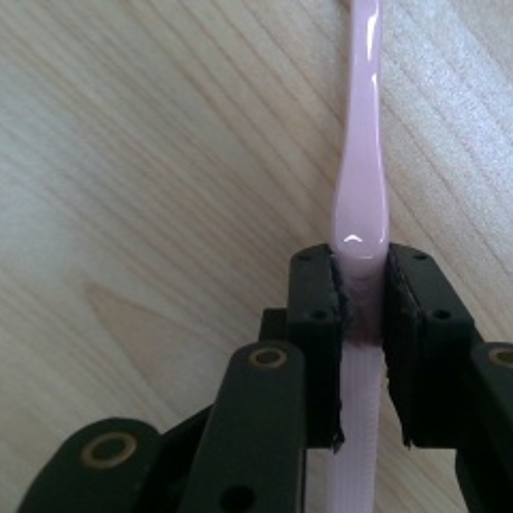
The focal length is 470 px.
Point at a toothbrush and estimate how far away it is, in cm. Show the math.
Position in the image: (360, 197)
Opposite edges: (333, 256), (385, 256)
Apparent size = 385 − 333 = 52 px
True size ≈ 1.0 cm
Distance from the camera = focal length × true size / apparent size = 470 × 1.0 / 52 = 9.0 cm
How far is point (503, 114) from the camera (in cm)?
10.8
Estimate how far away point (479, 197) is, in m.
0.113
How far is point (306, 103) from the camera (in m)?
0.108
